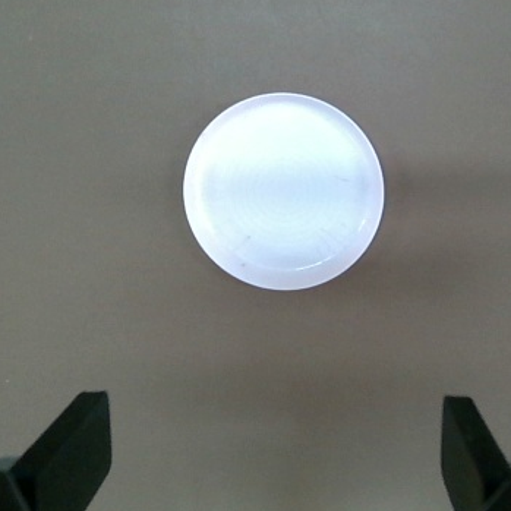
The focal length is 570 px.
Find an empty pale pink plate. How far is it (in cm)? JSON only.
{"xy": [281, 189], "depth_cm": 53.1}
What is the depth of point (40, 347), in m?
0.57
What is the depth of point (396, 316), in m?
0.56
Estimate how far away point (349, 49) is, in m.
0.51
